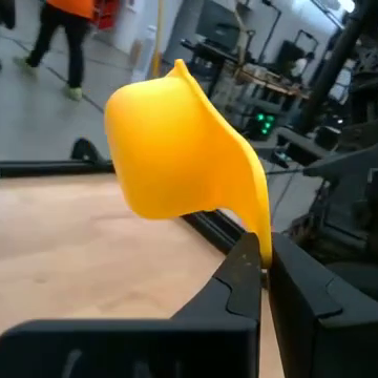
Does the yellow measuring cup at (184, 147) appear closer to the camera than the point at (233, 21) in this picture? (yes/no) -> yes
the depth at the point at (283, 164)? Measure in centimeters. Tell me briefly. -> Looks like 99.8cm.
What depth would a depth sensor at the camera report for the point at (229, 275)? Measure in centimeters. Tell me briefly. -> 7.3cm, roughly.
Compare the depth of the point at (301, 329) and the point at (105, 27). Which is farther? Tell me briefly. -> I think the point at (105, 27).
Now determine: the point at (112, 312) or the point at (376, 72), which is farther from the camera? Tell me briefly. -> The point at (112, 312) is more distant.
